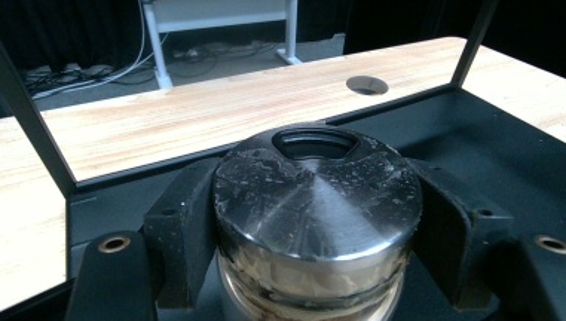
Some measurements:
camera to the point at (39, 70) distance pls
Roughly is fine. Reply in plain English.
Answer: The estimated depth of the point at (39, 70) from the camera is 1.6 m.
how far between the point at (79, 83) and the point at (80, 12)
Roughly is fine. Reply in plain English.
Answer: In the real scene, the point at (79, 83) and the point at (80, 12) are separated by 0.3 m, point to point.
Estimate the distance that separates the point at (28, 60) and the point at (275, 185). Roughly is fine. Reply in plain English.
Answer: The straight-line distance between the point at (28, 60) and the point at (275, 185) is 2.0 m.
Note to self: check how much farther the point at (256, 46) is from the camera than the point at (502, 171). Roughly is fine. Reply in plain English.
Answer: Compared with the point at (502, 171), the point at (256, 46) is farther from the lens by 1.9 m.
Do you think the point at (275, 185) or the point at (80, 12) is closer to the camera? Reply in plain English.
Answer: Of the point at (275, 185) and the point at (80, 12), nearest the camera position is the point at (275, 185).
How far does the camera sit from the point at (79, 83)? Roughly is fine. Reply in plain English.
Answer: Seen from the camera, the point at (79, 83) lies at a depth of 1.6 m.
Find the depth of the point at (28, 60). Roughly is fine. Reply in plain English.
Answer: The z-distance from the camera to the point at (28, 60) is 1.6 m.
Find the real distance, not the image one, between the point at (502, 171) and the point at (256, 46). Roughly is fine. Reply in plain English.
Answer: Straight-line distance, the point at (502, 171) to the point at (256, 46): 2.0 m.
